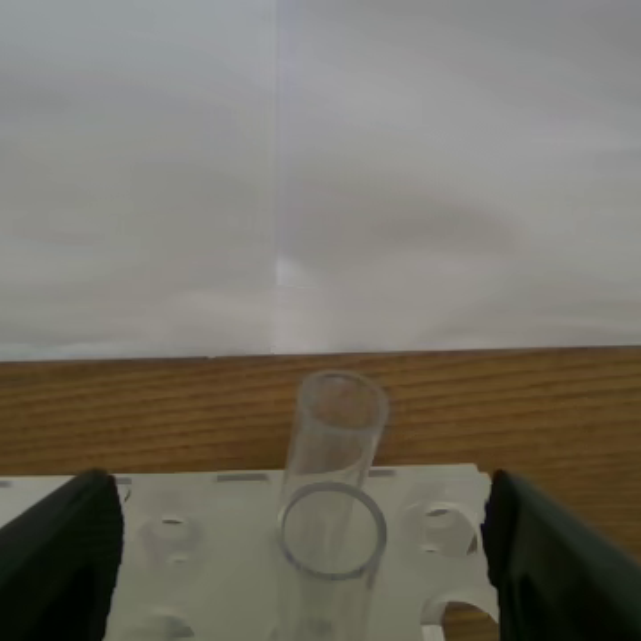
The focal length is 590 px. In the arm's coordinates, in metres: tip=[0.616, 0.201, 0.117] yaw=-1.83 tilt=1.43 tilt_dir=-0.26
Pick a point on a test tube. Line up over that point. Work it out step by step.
Test tube: at (335, 588)
Spot straight below the gripper: (301, 619)
Gap right in the picture ~ 0.008 m
Gap up in the picture ~ 0.005 m
Picture right, in the arm's axes = (cos(yaw), sin(yaw)) = (cos(-1.83), sin(-1.83)) = (-0.256, -0.967)
Picture up, in the arm's axes = (-sin(yaw), cos(yaw)) = (0.967, -0.256)
Move = gap right * picture right + gap up * picture up = 0.008 * (-0.256, -0.967) + 0.005 * (0.967, -0.256) = (0.003, -0.009) m
New position = tip + move = (0.616, 0.201) + (0.003, -0.009) = (0.619, 0.192) m
Distance to move = sqrt(0.003**2 + (-0.009)**2) = 0.009 m
Lined up before moving (within 0.02 m)? 0.009 < 0.02, so yes
